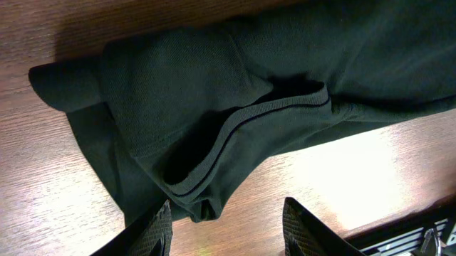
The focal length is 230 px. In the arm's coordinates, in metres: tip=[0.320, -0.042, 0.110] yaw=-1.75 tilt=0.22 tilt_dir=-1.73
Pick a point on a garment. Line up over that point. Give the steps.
Garment: pixel (195, 100)
Spot straight below the gripper: (203, 127)
Offset right in the picture ≈ -0.005 m
Offset up in the picture ≈ 0.021 m
Picture right, in the arm's axes = (cos(yaw), sin(yaw)) = (cos(-1.75), sin(-1.75)) = (-0.178, -0.984)
Picture up, in the arm's axes = (-sin(yaw), cos(yaw)) = (0.984, -0.178)
Move = offset right × picture right + offset up × picture up = -0.005 × (-0.178, -0.984) + 0.021 × (0.984, -0.178) = (0.022, 0.001) m
Target = tip + move = (0.320, -0.042) + (0.022, 0.001) = (0.342, -0.041) m
Distance to move = √(0.022² + 0.001²) = 0.022 m
Lined up already (within 0.02 m)? 0.022 ≥ 0.02, so no
